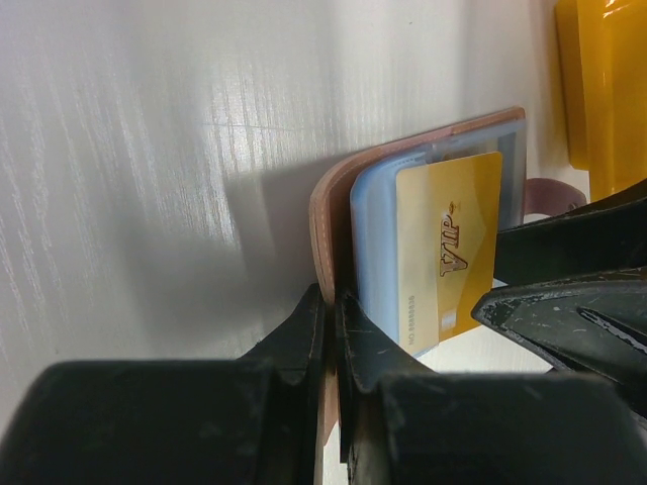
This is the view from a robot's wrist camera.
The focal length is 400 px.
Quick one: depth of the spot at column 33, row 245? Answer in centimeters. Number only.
9.4

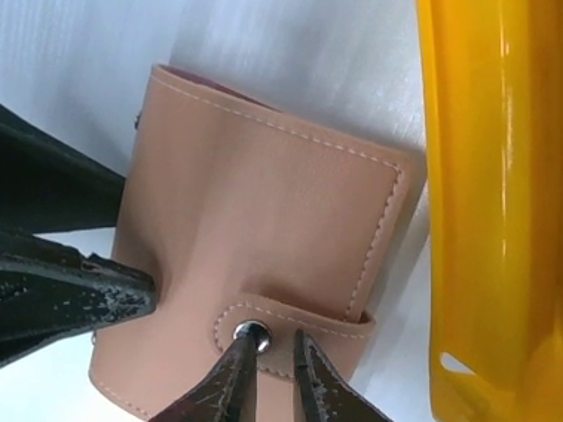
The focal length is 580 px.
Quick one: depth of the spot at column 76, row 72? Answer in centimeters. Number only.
19.5

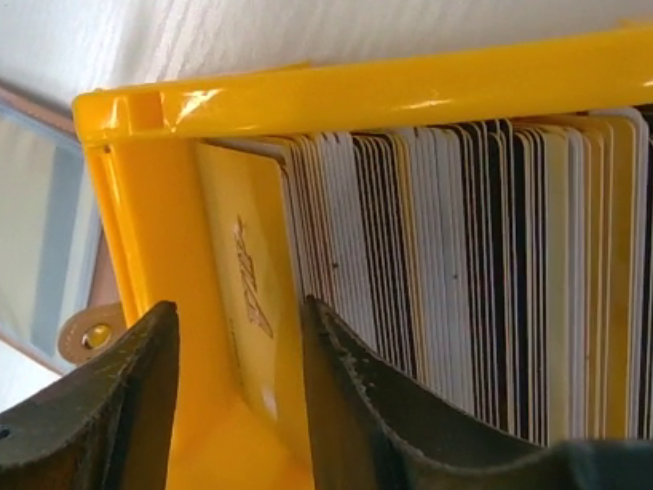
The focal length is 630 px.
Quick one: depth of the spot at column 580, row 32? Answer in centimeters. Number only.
15.7

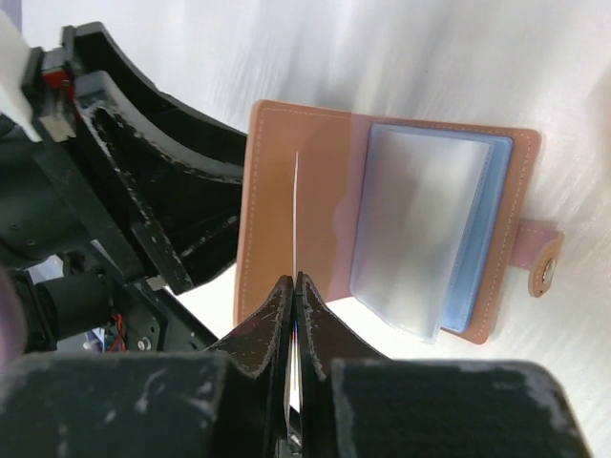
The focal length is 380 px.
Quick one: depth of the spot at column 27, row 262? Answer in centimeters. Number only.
16.4

